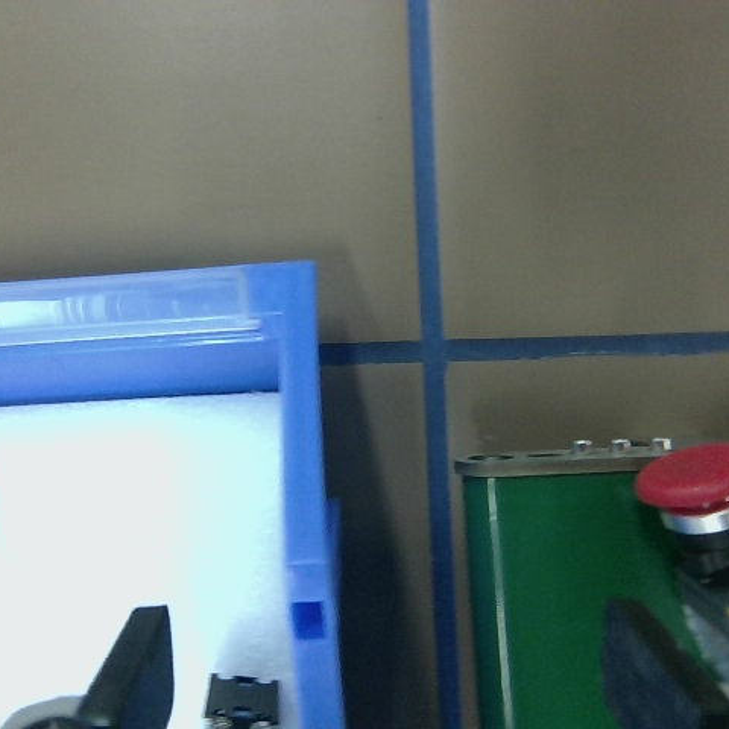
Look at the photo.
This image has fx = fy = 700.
**Question:** If this photo were rotated 90 degrees counterclockwise, would the red button at (702,479) be below or above the white foam?
**Answer:** above

**Question:** Which one, the red button at (702,479) or the white foam, is not the leftmost of the two?
**Answer:** the red button

